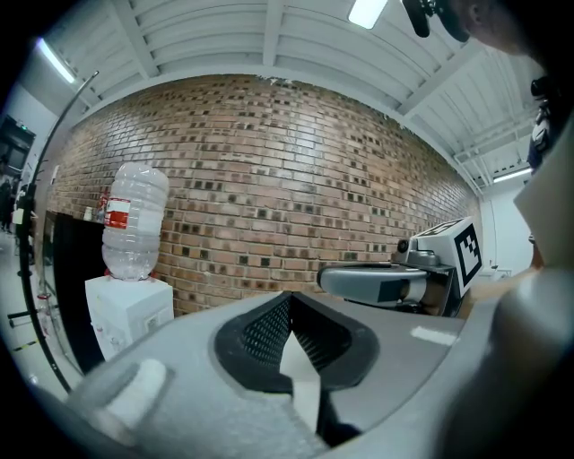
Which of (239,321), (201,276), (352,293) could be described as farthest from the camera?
(201,276)

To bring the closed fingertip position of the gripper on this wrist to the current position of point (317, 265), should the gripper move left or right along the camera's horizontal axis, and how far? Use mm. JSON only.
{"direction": "right", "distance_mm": 144}

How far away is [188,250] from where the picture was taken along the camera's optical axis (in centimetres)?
59.8

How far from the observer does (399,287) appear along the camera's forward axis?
9.2cm

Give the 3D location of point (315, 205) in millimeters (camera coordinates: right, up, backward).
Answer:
(145, 116, -733)

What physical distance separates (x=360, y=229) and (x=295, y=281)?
0.491 m

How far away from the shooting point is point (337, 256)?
728 mm

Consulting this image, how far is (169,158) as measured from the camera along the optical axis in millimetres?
610

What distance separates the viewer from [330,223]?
2.423 ft

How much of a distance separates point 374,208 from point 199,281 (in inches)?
44.09

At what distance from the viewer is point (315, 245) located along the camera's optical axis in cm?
71.3

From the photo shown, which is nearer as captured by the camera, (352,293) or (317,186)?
(352,293)

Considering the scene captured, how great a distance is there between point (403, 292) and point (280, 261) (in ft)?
2.012

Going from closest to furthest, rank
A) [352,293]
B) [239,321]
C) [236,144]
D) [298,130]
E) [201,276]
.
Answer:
1. [239,321]
2. [352,293]
3. [201,276]
4. [236,144]
5. [298,130]

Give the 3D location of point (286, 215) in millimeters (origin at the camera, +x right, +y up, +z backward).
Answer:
(-12, 58, -701)

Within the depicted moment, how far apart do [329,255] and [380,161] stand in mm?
822

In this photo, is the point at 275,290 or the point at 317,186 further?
the point at 317,186

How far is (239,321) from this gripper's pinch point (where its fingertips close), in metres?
0.062

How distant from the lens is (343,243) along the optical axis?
742 mm

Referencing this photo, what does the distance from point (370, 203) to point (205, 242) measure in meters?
1.002

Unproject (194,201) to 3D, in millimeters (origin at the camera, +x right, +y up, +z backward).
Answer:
(-500, 135, -623)

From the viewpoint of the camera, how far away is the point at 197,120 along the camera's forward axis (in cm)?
65.7

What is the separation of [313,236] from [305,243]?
0.194 feet

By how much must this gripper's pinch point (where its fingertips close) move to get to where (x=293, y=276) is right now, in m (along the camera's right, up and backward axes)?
(0.017, -0.207, -0.569)

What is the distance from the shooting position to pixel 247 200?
67.4 cm

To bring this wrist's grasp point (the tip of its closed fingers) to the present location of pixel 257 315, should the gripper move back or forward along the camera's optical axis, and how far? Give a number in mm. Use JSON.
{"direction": "back", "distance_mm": 42}

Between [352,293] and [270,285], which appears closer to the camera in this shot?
[352,293]
